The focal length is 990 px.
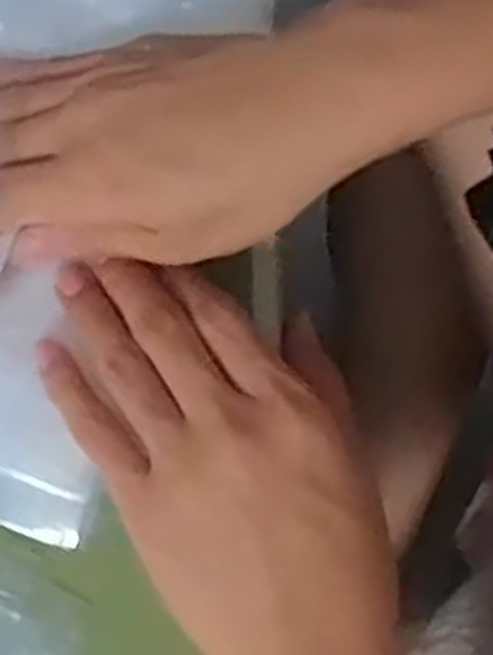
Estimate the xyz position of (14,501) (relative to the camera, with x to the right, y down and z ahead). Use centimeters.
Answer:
(-7.7, 5.7, 32.8)

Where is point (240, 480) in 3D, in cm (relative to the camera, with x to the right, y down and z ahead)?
(-0.3, 4.3, 29.0)

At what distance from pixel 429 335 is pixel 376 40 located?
0.289 meters

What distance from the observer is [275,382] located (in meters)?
0.303

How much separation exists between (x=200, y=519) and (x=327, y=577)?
39 millimetres

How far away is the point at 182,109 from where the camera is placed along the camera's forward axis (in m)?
0.292

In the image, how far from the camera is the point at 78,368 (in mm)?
316

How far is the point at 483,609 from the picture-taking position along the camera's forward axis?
47.2 centimetres

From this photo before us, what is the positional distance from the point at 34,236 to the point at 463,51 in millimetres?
145

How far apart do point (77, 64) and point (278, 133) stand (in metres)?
0.088

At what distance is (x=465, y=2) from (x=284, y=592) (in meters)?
0.176

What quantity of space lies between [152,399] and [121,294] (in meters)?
0.040

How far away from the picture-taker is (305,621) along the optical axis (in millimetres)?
289

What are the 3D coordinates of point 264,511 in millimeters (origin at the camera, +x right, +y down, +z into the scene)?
(4, 52, 291)

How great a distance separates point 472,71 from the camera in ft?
0.940

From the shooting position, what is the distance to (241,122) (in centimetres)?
28.6

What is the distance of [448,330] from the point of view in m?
0.548

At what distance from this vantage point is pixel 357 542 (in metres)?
0.296
